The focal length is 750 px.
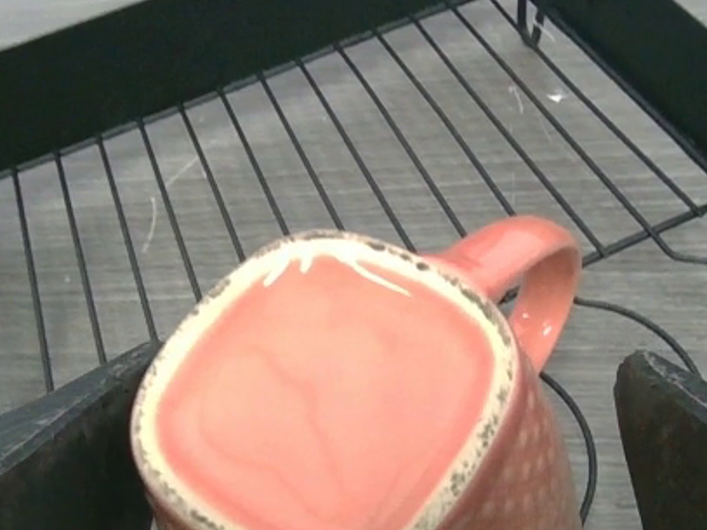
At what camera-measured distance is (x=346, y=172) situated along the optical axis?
285mm

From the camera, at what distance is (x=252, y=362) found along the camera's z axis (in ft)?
0.324

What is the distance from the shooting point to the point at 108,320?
262mm

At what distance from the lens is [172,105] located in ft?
1.040

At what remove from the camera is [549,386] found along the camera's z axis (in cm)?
21.9

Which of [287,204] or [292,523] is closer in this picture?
[292,523]

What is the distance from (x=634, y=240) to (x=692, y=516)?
5.74 inches

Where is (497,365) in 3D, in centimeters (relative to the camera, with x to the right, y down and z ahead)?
(1.8, 1.3, 9.4)

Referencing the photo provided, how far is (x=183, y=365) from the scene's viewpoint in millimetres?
100

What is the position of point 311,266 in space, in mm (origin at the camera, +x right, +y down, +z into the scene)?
(-6, 0, 107)

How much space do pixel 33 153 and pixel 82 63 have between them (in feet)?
0.147

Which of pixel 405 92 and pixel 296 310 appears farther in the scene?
pixel 405 92

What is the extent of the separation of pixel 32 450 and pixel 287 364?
33 millimetres

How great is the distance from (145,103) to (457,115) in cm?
12.7

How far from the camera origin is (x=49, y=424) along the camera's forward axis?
0.340ft

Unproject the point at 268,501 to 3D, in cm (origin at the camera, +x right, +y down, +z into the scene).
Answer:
(-1.0, 2.7, 8.7)

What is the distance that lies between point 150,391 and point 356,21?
252mm

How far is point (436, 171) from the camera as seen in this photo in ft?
0.916

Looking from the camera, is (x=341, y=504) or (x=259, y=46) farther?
(x=259, y=46)

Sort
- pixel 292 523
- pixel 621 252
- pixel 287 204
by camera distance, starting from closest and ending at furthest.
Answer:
pixel 292 523 < pixel 621 252 < pixel 287 204

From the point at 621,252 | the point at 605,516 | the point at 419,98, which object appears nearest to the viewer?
the point at 605,516

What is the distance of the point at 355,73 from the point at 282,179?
0.207ft

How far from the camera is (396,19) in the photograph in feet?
1.062
